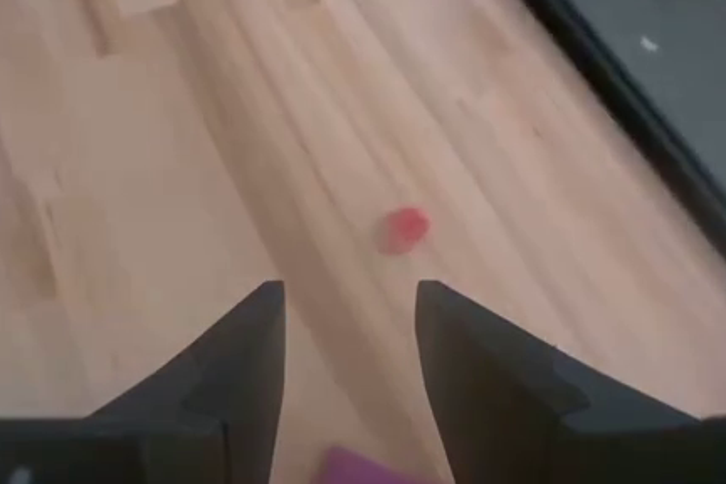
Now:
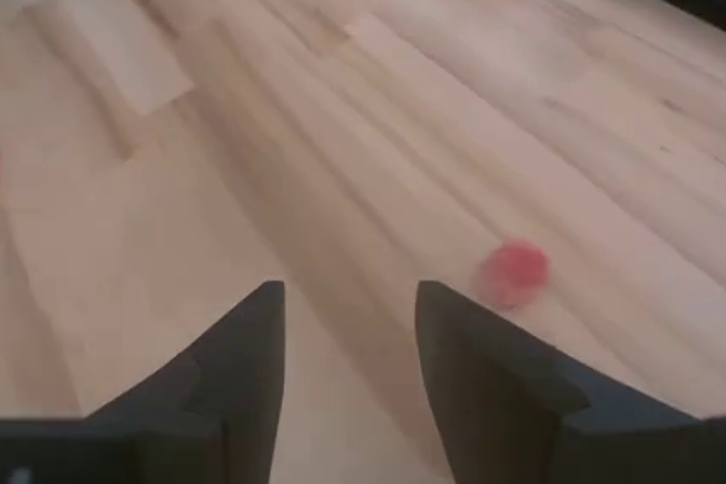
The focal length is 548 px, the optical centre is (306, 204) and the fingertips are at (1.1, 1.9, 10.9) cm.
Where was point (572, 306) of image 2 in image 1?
[436, 259]
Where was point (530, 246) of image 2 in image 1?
[419, 211]
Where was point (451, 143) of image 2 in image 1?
[381, 118]
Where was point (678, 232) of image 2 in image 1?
[514, 222]
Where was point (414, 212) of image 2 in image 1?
[343, 167]
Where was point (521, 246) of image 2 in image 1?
[414, 210]
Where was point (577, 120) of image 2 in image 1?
[473, 124]
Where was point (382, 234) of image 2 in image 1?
[317, 179]
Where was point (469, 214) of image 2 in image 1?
[383, 178]
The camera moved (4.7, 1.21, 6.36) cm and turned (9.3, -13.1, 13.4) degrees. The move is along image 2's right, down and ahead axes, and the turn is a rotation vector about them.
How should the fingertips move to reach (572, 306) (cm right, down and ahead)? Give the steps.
Match in image 1: (436, 259)
Lens distortion: small, but the parallax is too slight for a reliable depth
Estimated depth ≈ 23.1 cm
Right of the camera = (x − centre x) × depth ÷ focal length = (572 − 306) × 23.1 ÷ 548 = 11.2 cm
Down from the camera = (y − centre y) × depth ÷ focal length = (306 − 204) × 23.1 ÷ 548 = 4.3 cm
Offset = (right, down, depth) − fingertips = (11.2, 4.3, 23.1) − (1.1, 1.9, 10.9) = (10.1, 2.4, 12.2) cm
Between the fingers? no
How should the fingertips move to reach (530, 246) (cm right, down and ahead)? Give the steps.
Match in image 1: (419, 211)
Lens distortion: small
Corrected for the turn = (419, 211) rotated by (-9.3, 13.1, -13.4) degrees = (569, 260)
Disparity in x = 569 − 530 = 39 px
Pixels from centre = 569 − 306 = 263 px
Depth = (focal length × move right − pixels from centre × move ahead) ÷ disparity = (548 × 4.7 − 263 × 6.36) ÷ 39 = (2575.6 − 1672.68) ÷ 39 = 902.92 ÷ 39 = 23.2 cm
Right of the camera = (x − centre x) × depth ÷ focal length = (530 − 306) × 23.2 ÷ 548 = 9.5 cm
Down from the camera = (y − centre y) × depth ÷ focal length = (246 − 204) × 23.2 ÷ 548 = 1.8 cm
Offset = (right, down, depth) − fingertips = (9.5, 1.8, 23.2) − (1.1, 1.9, 10.9) = (8.4, -0.1, 12.3) cm
Between the fingers? no
